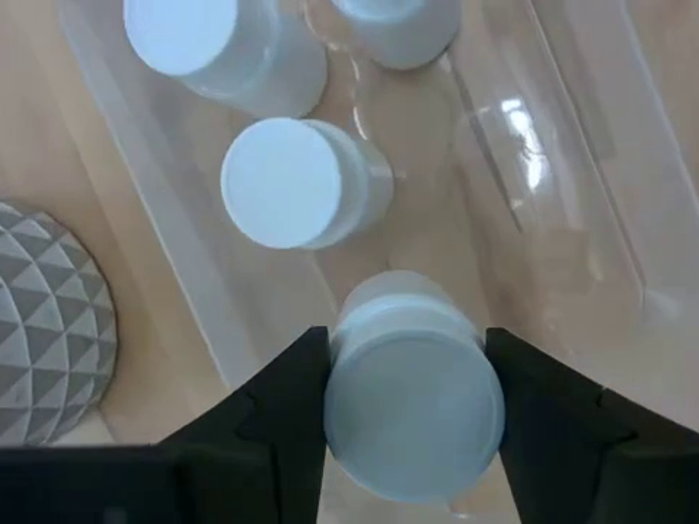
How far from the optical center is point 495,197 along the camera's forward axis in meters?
0.186

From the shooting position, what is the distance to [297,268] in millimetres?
210

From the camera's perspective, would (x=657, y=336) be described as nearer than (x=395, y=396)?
No

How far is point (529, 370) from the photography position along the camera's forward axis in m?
0.081

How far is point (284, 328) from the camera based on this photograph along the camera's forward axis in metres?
0.215

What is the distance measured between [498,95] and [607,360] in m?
0.114

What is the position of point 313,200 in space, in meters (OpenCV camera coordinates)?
(-0.009, -0.016, 0.125)

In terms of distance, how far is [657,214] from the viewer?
0.569ft

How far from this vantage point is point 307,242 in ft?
0.417

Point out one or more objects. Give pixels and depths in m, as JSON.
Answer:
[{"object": "small white pill bottle", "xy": [414, 392], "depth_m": 0.089}, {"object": "tray", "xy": [222, 270], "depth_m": 0.218}]

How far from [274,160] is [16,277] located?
0.436ft

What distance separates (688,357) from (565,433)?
0.489 ft

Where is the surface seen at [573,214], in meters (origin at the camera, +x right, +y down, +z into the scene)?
(0.087, -0.018, 0.180)

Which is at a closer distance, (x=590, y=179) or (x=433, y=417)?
(x=433, y=417)

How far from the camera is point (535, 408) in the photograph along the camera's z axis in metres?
0.078

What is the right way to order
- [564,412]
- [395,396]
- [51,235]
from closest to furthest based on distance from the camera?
[564,412], [395,396], [51,235]

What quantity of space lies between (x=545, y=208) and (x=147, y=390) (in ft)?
0.671

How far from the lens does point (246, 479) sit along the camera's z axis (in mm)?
51
